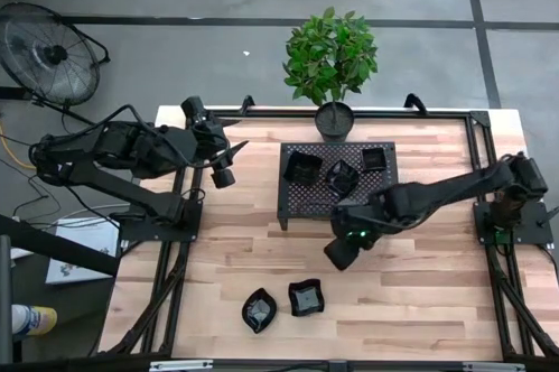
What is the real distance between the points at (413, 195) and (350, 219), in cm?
12.4
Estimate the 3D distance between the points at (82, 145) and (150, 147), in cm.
14.8
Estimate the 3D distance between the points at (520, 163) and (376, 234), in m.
0.311
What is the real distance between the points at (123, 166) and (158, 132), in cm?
9.2
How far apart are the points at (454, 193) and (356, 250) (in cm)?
25.1
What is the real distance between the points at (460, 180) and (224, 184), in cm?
44.0
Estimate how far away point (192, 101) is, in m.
0.657
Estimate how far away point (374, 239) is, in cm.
74.1
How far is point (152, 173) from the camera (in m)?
0.608
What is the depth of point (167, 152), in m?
0.542
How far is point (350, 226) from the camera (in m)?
0.661
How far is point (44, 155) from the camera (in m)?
0.643
